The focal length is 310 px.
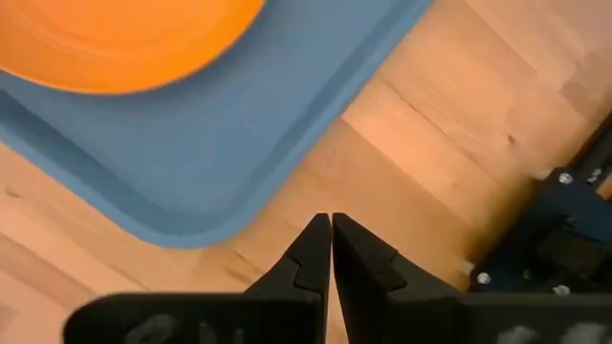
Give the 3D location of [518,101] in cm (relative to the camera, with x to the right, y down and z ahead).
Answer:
(17.8, -5.9, 25.6)

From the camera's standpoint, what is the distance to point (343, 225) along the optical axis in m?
0.092

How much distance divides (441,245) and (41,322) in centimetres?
34.4

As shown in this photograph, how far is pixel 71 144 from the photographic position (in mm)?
233

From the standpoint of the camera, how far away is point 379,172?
25.7 cm

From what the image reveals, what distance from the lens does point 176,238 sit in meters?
0.230

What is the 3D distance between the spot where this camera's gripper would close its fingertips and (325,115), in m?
0.137

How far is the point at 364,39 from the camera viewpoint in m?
0.241

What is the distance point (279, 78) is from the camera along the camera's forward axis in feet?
0.794

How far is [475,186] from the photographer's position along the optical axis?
26.3 centimetres

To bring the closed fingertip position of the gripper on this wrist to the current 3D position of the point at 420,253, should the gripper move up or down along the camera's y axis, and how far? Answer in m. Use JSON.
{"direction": "down", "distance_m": 0.052}

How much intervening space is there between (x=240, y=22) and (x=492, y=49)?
7.86 inches

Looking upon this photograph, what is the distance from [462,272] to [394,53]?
19.6 cm

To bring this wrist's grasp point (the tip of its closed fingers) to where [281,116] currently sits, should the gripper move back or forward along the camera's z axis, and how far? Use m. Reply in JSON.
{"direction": "forward", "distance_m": 0.135}

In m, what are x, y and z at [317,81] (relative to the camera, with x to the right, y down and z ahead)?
(0.010, -0.071, 0.243)

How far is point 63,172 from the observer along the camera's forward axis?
0.221m

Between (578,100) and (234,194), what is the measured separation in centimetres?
29.6

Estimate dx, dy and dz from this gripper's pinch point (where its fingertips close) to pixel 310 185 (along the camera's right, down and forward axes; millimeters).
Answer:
(-6, -8, 144)

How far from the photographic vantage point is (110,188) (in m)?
0.228

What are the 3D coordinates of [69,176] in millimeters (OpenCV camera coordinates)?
(-169, 3, 222)

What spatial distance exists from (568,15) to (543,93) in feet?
0.206

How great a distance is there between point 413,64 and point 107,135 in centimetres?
24.7
